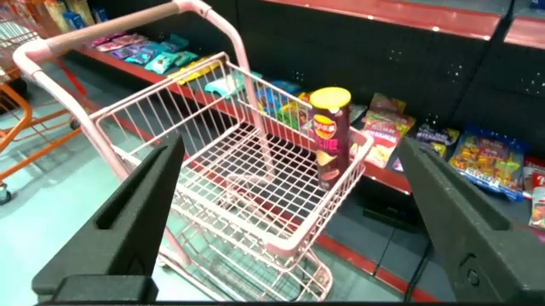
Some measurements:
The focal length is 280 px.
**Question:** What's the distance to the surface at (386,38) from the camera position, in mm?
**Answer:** 841

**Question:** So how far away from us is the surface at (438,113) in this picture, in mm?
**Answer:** 888

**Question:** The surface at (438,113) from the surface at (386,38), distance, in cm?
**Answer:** 29.6

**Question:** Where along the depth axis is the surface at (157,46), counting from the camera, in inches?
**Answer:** 51.8

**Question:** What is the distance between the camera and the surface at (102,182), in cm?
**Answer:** 139.0

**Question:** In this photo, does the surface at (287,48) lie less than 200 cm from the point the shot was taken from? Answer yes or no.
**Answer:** Yes.

